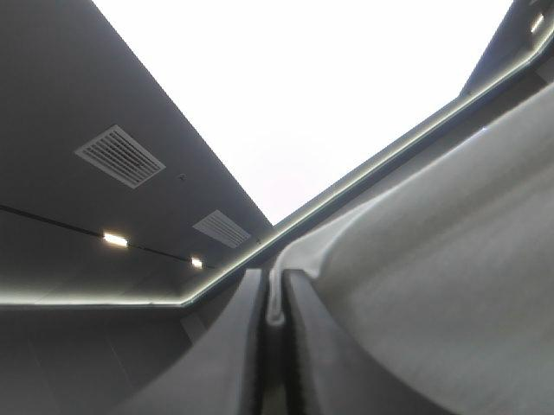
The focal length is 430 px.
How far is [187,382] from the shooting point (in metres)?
0.066

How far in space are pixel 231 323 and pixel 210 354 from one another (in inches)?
0.44

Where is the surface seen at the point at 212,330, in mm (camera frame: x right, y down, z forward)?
(-12, 28, 84)

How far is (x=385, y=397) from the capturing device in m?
0.062

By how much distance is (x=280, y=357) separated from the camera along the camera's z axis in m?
0.105

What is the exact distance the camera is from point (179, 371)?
0.070 meters

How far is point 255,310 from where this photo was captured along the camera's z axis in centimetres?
9.2

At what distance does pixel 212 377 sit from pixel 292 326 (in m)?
0.026

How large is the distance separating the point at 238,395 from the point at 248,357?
0.013 metres

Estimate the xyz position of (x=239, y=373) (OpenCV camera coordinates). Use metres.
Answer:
(-0.005, 0.030, 0.069)

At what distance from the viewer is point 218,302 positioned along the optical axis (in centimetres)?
569.2

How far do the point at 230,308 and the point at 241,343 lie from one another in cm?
1.4

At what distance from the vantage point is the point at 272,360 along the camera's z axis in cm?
10.5

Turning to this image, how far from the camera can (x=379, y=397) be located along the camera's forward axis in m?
0.062

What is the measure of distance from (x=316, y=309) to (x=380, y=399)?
31mm

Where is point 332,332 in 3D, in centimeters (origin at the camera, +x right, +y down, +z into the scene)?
(1.1, 2.8, 8.3)

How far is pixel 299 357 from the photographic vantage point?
77mm
